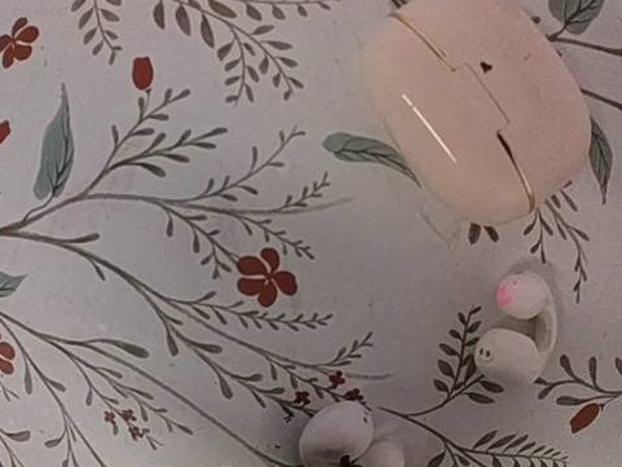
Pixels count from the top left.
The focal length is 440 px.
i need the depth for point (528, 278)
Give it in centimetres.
About 9.6 centimetres.
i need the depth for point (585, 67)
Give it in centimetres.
About 10.4 centimetres.
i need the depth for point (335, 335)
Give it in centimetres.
About 10.6 centimetres.
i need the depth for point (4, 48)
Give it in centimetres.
About 10.5 centimetres.
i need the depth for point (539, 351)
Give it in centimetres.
About 9.8 centimetres.
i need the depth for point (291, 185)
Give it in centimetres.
About 10.5 centimetres.
